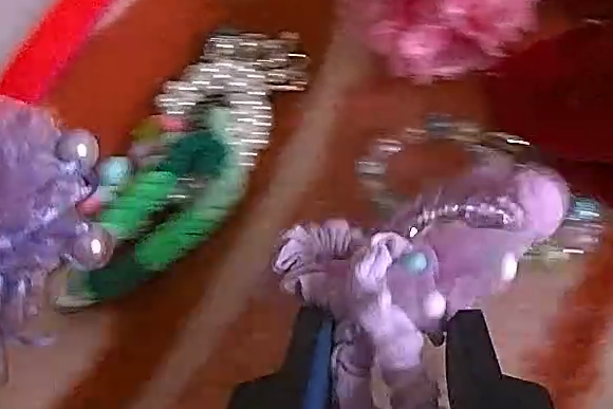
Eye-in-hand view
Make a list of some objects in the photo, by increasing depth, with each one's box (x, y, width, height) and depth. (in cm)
silver hair accessory: [356, 115, 249, 148], 15.6 cm
green hair tie: [55, 108, 192, 203], 22.4 cm
beaded bracelet: [54, 30, 254, 282], 22.4 cm
silver hair accessory: [155, 29, 154, 142], 25.6 cm

